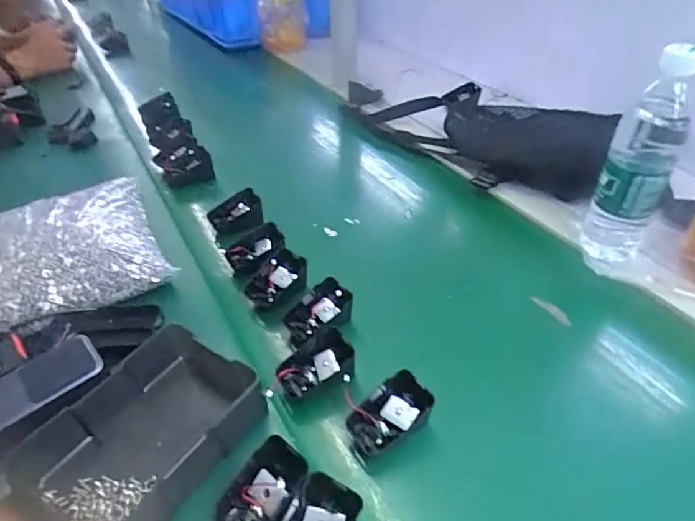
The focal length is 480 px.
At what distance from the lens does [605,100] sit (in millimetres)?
1224

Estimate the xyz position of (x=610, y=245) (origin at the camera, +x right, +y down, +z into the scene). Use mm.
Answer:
(310, -17, 559)

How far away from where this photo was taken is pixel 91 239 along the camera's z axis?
0.53 metres

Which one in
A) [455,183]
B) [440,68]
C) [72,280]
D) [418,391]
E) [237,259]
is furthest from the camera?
[440,68]

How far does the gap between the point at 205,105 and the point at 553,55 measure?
74.7 cm

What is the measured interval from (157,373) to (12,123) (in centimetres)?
64.7

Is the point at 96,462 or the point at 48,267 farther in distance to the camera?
the point at 48,267

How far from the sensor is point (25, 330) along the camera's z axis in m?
0.48

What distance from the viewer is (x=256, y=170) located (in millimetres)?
1215

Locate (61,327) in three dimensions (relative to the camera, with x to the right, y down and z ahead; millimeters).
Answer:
(-284, 67, 486)

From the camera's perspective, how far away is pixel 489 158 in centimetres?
70.0

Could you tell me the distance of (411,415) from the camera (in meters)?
0.40

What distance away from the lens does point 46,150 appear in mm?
817

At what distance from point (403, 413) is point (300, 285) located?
18.7 centimetres

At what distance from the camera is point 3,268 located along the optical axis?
50.7cm

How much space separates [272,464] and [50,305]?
0.962ft

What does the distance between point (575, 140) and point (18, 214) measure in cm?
72.7

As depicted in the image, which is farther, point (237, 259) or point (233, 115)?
point (233, 115)

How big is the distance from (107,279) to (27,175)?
452 millimetres

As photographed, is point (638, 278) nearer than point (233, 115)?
Yes

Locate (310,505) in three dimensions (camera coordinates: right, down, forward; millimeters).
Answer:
(-25, 169, 331)

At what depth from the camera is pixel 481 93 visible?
0.94 m

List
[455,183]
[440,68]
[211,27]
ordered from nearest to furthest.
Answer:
[455,183], [440,68], [211,27]
